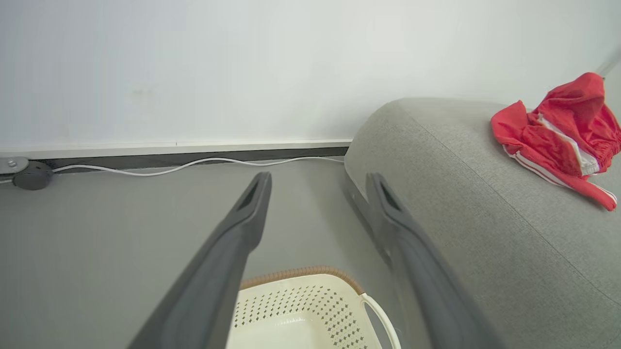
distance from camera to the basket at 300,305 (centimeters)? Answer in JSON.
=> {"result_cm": 39.4}
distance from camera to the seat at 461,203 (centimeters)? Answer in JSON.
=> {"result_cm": 36.7}
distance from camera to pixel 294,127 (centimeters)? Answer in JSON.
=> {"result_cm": 64.2}
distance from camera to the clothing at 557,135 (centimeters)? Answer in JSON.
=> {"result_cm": 34.0}
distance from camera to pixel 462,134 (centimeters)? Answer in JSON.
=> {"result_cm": 41.8}
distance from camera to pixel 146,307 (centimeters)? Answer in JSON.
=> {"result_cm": 35.9}
